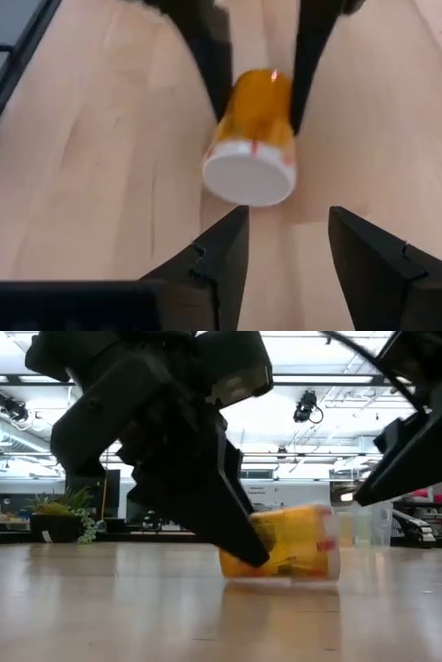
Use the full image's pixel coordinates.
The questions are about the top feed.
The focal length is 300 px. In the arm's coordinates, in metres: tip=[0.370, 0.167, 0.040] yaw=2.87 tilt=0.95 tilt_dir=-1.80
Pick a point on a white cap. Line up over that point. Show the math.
White cap: at (247, 178)
Going straight down, the gripper lands at: (290, 256)
Error right in the image ≈ -0.018 m
Error up in the image ≈ 0.025 m
Image right, in the arm's axes = (cos(yaw), sin(yaw)) = (cos(2.87), sin(2.87)) = (-0.963, 0.268)
Image up, in the arm's axes = (-sin(yaw), cos(yaw)) = (-0.268, -0.963)
Move = error right · image right + error up · image up = -0.018 · (-0.963, 0.268) + 0.025 · (-0.268, -0.963) = (0.011, -0.029) m
Target = tip + move = (0.370, 0.167) + (0.011, -0.029) = (0.381, 0.138) m
Length of the move = √(0.011² + (-0.029)²) = 0.031 m
Lined up before the move (within 0.02 m)? 0.031 ≥ 0.02, so no
